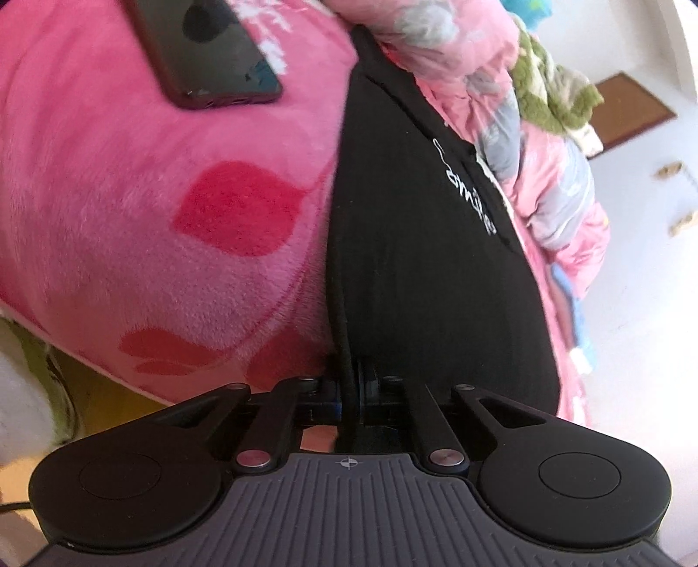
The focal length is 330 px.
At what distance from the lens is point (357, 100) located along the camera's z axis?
0.736 feet

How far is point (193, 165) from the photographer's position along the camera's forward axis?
0.104 m

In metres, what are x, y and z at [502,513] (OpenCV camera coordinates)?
(0.026, 0.039, 0.042)

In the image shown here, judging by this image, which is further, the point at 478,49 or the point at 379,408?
the point at 478,49

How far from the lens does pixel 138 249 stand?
97 millimetres

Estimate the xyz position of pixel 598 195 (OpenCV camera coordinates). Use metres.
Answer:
(1.623, -0.600, 1.623)

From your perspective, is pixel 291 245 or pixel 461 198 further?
pixel 461 198

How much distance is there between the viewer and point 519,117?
55.0 cm

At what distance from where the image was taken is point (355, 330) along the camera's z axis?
140 mm

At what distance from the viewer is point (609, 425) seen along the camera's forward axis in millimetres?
1095

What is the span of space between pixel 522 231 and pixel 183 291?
2.652 ft

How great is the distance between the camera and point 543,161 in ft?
1.994

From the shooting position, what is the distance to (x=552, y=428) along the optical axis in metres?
0.063

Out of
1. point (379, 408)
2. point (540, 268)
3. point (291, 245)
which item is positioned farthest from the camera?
point (540, 268)

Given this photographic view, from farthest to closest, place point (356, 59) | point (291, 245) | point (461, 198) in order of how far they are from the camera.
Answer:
point (461, 198) > point (356, 59) > point (291, 245)

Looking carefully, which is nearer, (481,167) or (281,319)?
(281,319)

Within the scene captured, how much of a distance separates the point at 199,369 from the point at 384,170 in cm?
16.3

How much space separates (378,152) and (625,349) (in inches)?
68.02

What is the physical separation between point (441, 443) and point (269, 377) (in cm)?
9.9

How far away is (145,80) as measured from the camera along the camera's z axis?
0.091 metres

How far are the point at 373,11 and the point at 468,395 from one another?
0.478 metres

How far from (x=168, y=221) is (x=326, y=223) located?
0.069 metres

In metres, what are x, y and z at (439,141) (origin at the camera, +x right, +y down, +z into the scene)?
(0.120, -0.196, 0.400)
